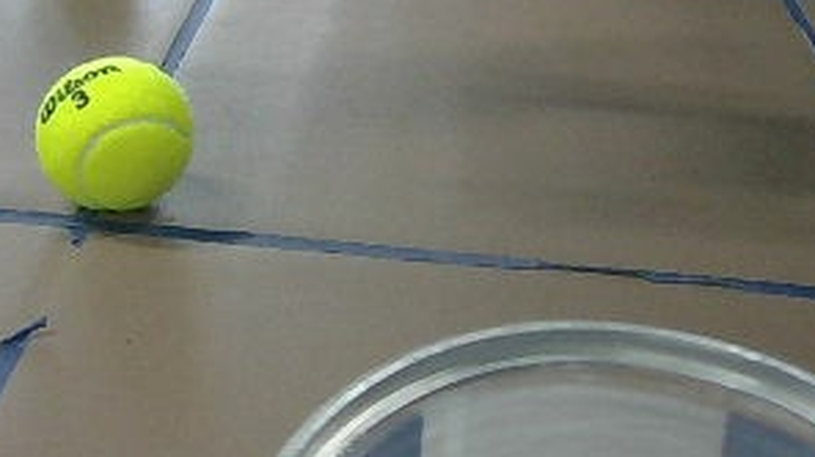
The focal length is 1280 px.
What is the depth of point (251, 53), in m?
0.750
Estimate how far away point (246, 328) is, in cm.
50.9
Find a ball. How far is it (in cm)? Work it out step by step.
Position in the image: (111, 122)
Edges: (37, 133), (191, 133)
Size in pixels = 191 - 37 = 154 px
True size ≈ 6.5 cm
Depth = focal length · true size / size in pixels = 1280 · 6.5 / 154 = 54.0 cm
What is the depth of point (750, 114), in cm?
74.0
